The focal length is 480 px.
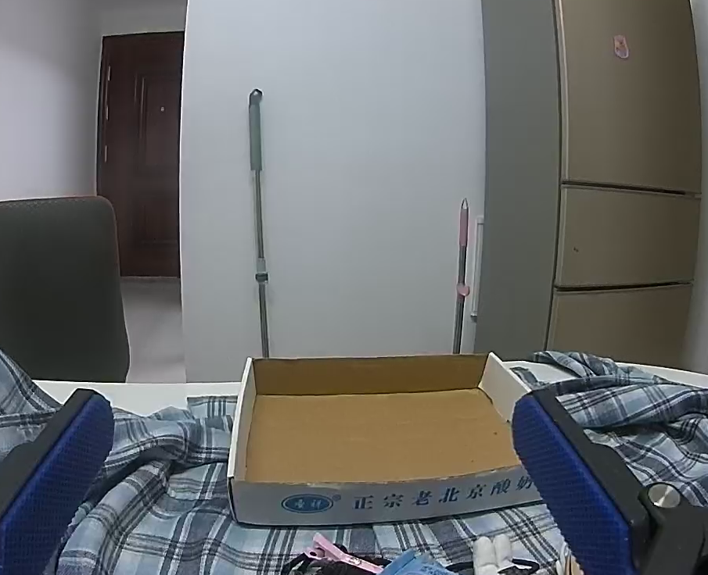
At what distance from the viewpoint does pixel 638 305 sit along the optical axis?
1.14 metres

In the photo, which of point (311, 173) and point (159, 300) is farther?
point (159, 300)

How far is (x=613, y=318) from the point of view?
113.2cm

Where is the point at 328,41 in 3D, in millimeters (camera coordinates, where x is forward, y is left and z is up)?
(1327, 66, 747)

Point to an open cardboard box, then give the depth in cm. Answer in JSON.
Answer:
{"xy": [378, 437], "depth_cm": 39.6}

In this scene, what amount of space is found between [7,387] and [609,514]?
0.33 metres

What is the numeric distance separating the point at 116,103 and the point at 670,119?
13.166ft

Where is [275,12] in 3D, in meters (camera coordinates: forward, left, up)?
(1.278, 0.227, 0.835)

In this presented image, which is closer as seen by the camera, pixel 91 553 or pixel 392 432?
pixel 91 553

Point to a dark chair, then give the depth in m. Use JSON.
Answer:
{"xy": [45, 284], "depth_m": 0.885}

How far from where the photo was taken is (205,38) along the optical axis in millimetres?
1261

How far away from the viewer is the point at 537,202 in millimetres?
1166

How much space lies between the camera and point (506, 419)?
42.2cm

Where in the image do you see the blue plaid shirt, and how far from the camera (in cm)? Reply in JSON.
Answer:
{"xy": [159, 555], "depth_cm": 23.8}

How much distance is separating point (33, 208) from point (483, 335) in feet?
4.40

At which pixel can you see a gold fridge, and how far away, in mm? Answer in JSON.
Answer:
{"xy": [605, 116], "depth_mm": 997}

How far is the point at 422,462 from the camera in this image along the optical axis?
0.36 m

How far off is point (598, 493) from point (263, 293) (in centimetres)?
141.2

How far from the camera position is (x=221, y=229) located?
1.40 m

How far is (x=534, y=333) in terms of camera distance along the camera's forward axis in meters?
1.21

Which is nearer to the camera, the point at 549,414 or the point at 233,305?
the point at 549,414

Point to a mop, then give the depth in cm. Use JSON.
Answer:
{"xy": [260, 226], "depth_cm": 140.9}
